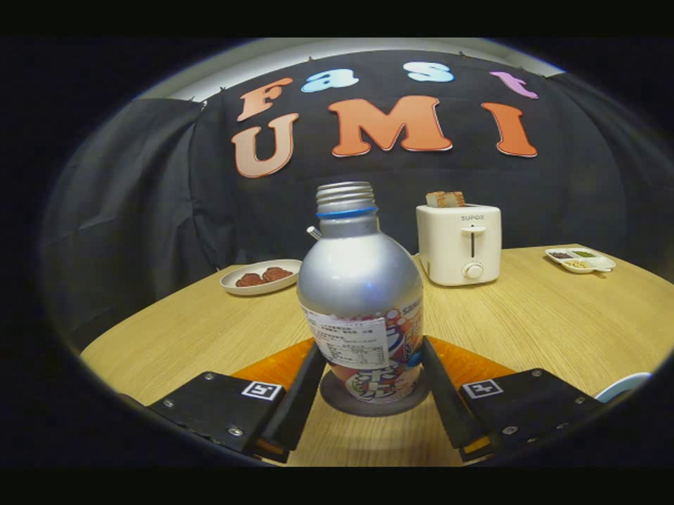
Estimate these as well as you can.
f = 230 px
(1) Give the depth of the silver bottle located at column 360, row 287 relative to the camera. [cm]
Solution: around 9.8 cm
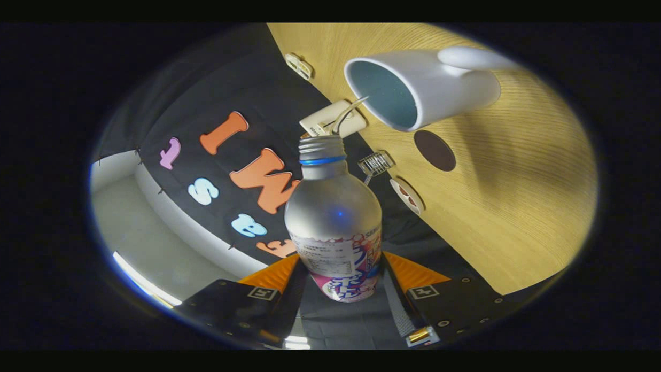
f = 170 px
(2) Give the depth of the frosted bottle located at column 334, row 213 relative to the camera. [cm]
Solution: around 9.5 cm
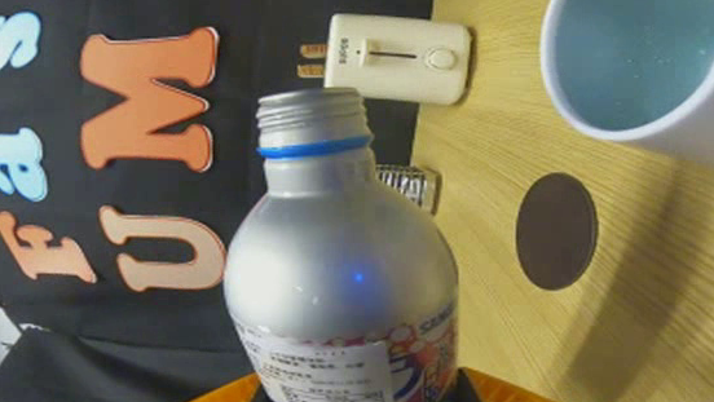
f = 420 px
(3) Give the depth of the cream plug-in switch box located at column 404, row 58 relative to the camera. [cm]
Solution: around 42.5 cm
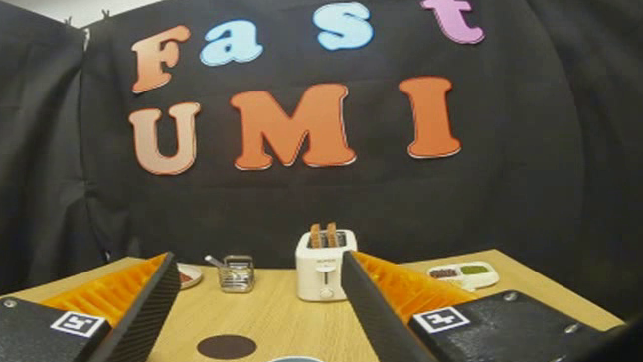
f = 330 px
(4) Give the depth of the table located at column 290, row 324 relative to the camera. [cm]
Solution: around 61.5 cm
